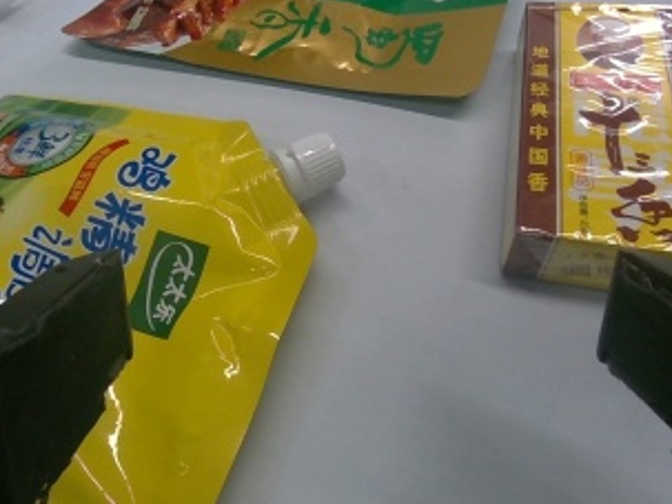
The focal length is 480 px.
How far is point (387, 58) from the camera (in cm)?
21.8
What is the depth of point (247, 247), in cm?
15.6
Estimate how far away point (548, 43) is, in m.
0.182
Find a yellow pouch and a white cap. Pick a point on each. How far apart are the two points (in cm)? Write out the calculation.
Yellow pouch: at (52, 180), depth ≈ 17.4 cm
White cap: at (309, 163), depth ≈ 16.6 cm
Difference in the image plane ≈ 9.4 cm
Depth difference = 17.4 - 16.6 = 0.8 cm
Total distance = √(difference in the image plane² + depth difference²) = √(9.4² + 0.8²) = 9.4 cm
